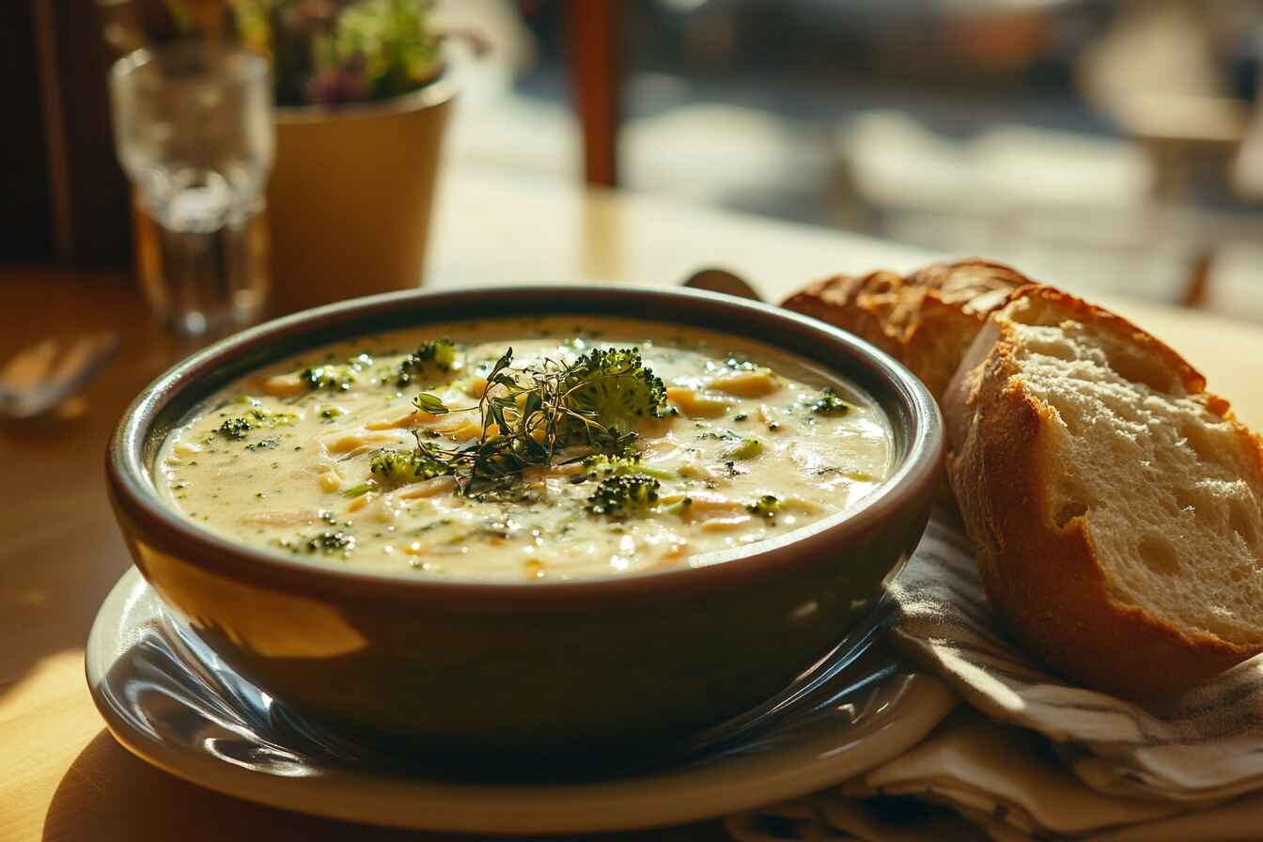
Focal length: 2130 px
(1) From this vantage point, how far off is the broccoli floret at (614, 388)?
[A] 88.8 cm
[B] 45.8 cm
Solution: B
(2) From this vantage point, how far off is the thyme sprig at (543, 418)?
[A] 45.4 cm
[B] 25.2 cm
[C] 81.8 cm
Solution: A
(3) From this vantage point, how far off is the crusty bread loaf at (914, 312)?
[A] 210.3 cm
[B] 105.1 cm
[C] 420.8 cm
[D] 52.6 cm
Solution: D
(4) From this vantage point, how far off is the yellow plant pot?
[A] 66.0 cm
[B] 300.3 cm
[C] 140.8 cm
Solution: A
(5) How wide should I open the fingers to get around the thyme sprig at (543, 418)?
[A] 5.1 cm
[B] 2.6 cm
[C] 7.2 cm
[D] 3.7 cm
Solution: B
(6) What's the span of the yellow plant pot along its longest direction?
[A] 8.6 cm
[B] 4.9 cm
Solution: A
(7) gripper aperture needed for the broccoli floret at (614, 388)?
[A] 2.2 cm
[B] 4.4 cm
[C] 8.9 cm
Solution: A
